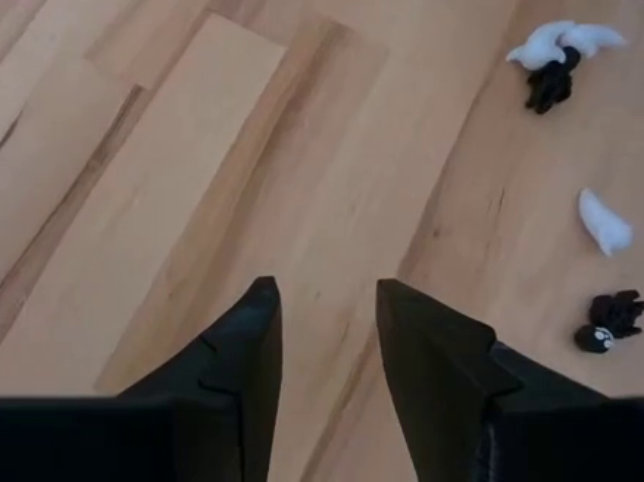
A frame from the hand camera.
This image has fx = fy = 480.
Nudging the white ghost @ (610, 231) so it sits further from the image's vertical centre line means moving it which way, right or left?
Right
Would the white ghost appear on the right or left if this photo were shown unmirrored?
Right
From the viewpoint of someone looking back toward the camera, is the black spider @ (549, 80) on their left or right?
Left
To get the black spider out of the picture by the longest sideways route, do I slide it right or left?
Left
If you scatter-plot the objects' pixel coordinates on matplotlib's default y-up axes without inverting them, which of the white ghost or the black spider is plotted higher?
The white ghost
